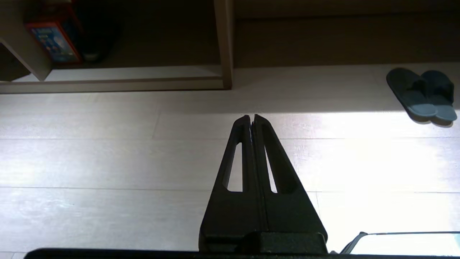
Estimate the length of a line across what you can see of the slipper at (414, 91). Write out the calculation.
True size ≈ 12.4 cm
Endpoints: (400, 101), (427, 83)
Size in the image = √((427 - 400)² + (101 - 83)²) = 32 px
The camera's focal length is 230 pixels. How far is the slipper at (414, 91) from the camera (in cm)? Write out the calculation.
Depth = focal length · true size / size in the image = 230 · 12.4 / 32 = 89.1 cm
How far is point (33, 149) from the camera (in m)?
0.882
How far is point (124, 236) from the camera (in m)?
0.684
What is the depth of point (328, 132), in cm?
84.3
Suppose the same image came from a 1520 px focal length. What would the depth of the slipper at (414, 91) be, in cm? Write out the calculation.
Depth = focal length · true size / size in the image = 1520 · 12.4 / 32 = 589.0 cm
